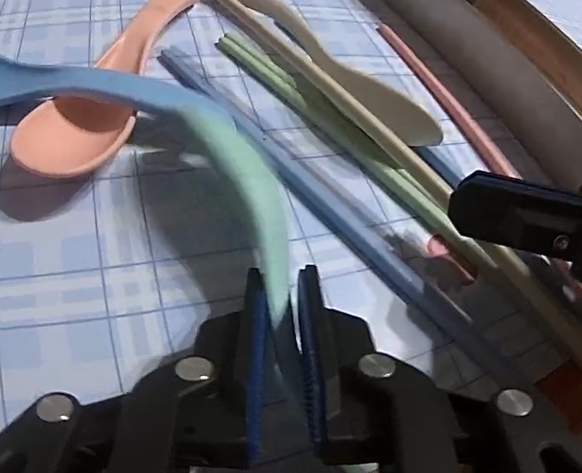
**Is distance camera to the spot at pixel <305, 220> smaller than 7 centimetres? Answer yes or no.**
no

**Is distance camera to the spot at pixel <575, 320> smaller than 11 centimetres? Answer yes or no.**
no

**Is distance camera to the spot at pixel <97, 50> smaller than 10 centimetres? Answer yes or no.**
no

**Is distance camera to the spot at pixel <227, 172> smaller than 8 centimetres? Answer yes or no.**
no

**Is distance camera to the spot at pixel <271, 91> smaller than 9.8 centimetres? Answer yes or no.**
no

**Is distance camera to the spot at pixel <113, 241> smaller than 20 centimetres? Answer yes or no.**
yes

